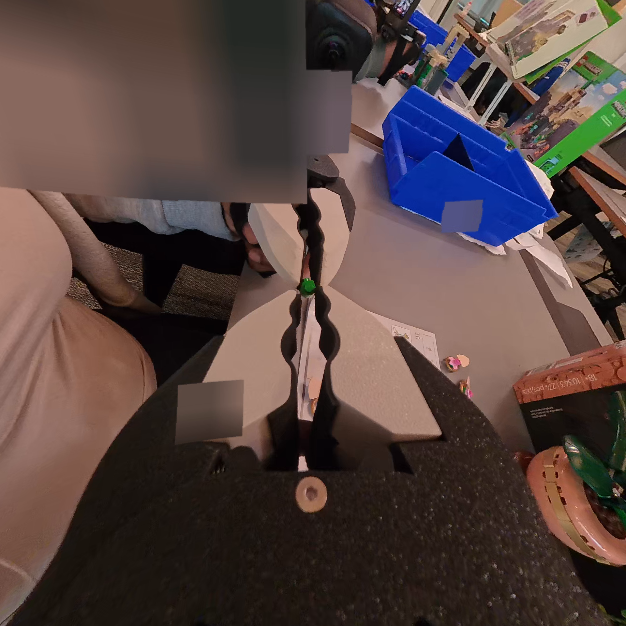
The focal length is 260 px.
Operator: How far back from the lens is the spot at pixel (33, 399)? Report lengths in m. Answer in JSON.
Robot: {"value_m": 0.174}
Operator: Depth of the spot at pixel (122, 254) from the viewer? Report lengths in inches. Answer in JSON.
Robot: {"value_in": 37.1}
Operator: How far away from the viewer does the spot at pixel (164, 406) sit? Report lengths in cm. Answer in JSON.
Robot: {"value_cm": 6.9}
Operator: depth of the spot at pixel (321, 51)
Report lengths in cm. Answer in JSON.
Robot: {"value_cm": 16.0}
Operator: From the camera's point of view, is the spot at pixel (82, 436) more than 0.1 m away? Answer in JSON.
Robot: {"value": true}
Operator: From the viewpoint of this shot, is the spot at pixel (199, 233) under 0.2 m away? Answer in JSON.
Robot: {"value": false}
